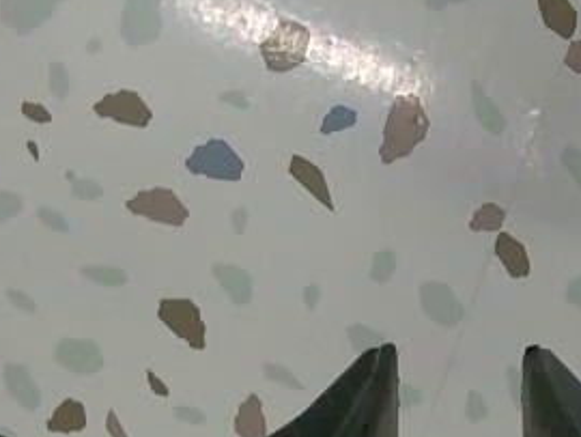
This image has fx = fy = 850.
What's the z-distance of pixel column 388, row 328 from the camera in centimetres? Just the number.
25.3
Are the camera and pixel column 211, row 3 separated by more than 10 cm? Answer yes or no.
Yes
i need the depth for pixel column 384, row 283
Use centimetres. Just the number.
24.9
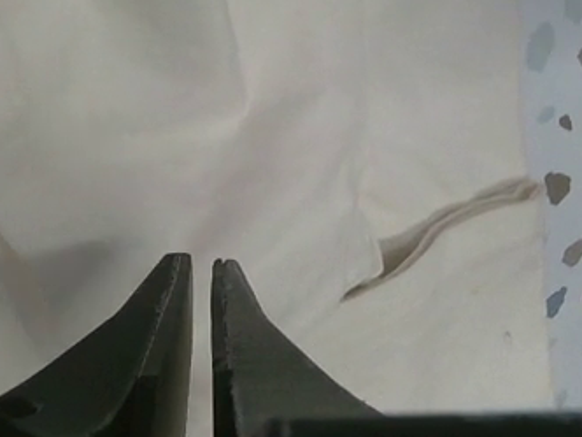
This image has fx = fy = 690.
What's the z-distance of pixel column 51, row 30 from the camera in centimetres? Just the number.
17.1
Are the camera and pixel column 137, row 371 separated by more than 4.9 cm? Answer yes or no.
Yes
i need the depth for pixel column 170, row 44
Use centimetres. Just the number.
19.1
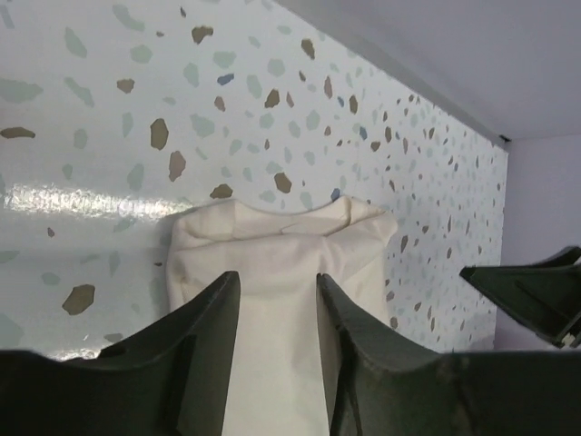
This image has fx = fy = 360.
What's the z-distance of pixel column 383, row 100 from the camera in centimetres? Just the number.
40.8
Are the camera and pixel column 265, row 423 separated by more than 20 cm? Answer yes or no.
Yes
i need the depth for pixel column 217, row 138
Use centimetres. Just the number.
26.3
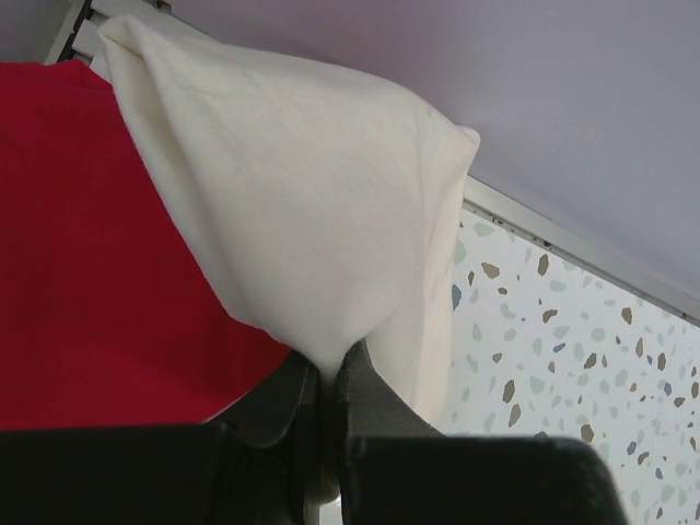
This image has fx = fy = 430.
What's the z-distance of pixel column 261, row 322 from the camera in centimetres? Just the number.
12.5
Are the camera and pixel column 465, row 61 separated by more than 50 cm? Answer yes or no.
No
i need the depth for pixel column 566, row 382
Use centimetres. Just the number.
40.4
